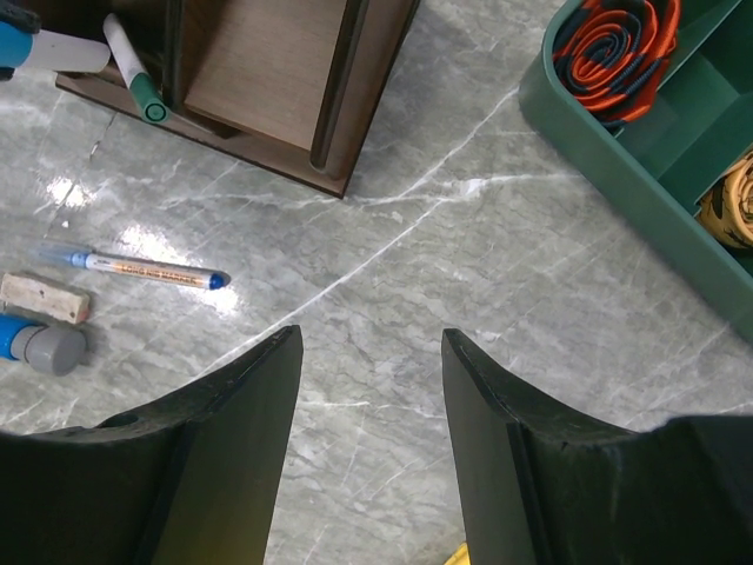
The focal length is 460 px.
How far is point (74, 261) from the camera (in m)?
0.31
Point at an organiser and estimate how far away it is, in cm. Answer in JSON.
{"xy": [665, 159], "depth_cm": 30.9}
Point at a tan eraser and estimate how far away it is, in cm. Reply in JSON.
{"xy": [32, 293], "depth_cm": 31.4}
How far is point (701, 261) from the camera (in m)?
0.26
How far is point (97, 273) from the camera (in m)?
0.32
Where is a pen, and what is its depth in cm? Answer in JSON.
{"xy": [53, 252], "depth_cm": 31.5}
